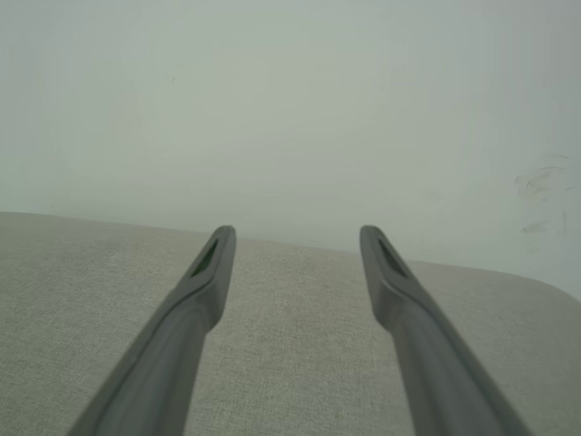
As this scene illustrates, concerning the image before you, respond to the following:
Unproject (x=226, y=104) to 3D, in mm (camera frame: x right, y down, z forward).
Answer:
(-128, -228, 625)

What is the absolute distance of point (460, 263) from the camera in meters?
0.65

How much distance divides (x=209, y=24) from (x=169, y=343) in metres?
0.65

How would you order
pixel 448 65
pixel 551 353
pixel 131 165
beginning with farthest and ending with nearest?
1. pixel 131 165
2. pixel 448 65
3. pixel 551 353

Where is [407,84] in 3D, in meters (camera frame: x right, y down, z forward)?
(0.210, -0.241, 0.556)

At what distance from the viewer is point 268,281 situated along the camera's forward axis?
395mm

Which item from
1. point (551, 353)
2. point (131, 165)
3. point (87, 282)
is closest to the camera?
point (551, 353)

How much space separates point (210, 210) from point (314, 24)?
0.43m

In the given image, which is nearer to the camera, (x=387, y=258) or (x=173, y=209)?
(x=387, y=258)

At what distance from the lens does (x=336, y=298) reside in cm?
37.1

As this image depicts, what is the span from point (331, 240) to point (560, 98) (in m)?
0.49

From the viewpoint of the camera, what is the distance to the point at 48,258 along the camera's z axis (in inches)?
16.24

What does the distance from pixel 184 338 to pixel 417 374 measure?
53 mm

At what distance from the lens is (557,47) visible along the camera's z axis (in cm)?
49.4

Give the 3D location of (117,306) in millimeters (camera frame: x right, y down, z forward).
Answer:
(-187, 95, 333)

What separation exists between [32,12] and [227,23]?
1.431ft

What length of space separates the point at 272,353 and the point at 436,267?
1.038ft

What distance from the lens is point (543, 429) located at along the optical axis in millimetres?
235

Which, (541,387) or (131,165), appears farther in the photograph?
(131,165)

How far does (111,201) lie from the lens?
75.4 centimetres

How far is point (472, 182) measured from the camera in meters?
0.59

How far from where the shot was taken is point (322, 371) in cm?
27.2

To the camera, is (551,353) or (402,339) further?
(551,353)
